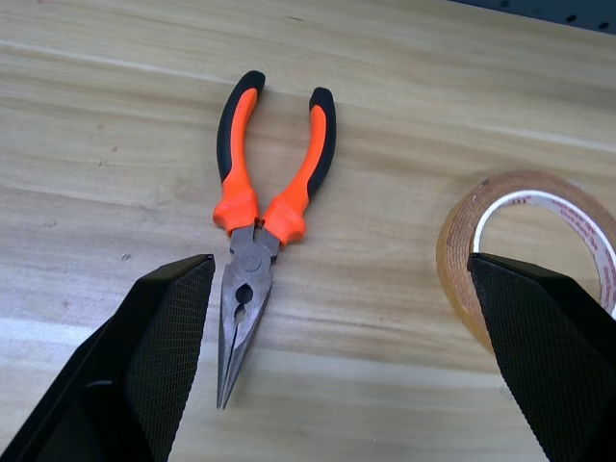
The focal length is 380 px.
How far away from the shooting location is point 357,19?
247 mm

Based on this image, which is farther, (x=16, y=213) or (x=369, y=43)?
(x=369, y=43)

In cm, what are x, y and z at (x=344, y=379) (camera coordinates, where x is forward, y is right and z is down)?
(16.9, 1.8, 6.6)

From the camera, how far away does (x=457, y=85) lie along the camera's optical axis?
0.24 metres

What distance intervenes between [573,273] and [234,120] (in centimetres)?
19.7

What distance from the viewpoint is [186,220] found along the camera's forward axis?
181mm

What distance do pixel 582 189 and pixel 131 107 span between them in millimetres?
262

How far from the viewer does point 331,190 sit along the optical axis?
7.81 inches

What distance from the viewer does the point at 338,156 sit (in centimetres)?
20.6

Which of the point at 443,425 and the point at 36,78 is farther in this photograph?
the point at 36,78

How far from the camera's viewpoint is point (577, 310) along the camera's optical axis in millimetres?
67

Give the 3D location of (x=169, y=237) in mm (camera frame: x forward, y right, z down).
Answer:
(177, -62, 3)

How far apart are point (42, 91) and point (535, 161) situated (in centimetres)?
27.9

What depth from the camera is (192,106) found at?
0.20 meters

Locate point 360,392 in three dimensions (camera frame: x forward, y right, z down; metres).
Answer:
(0.169, 0.025, 0.072)

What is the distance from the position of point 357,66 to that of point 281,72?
0.05 m

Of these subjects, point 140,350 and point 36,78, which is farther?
point 36,78

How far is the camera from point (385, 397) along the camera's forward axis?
17.0 cm

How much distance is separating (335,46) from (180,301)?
0.687 feet

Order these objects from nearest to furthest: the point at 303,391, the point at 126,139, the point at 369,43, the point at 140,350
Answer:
the point at 140,350, the point at 303,391, the point at 126,139, the point at 369,43

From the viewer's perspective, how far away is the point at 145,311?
0.220 feet

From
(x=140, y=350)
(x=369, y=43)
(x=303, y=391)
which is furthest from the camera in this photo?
(x=369, y=43)

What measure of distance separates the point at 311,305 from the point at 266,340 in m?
0.03
